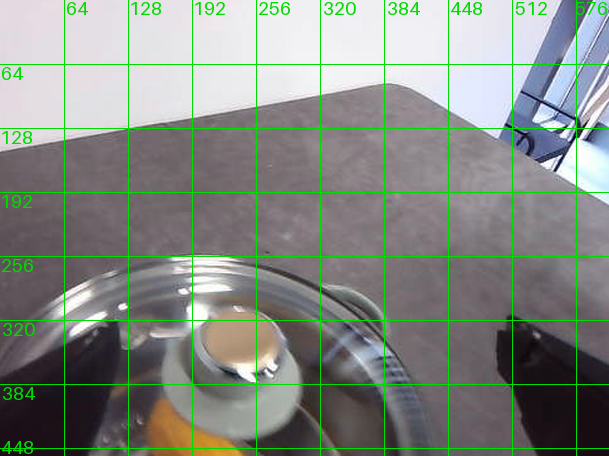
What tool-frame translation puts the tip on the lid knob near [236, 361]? left by 3.6 cm, down by 8.5 cm and forward by 11.5 cm
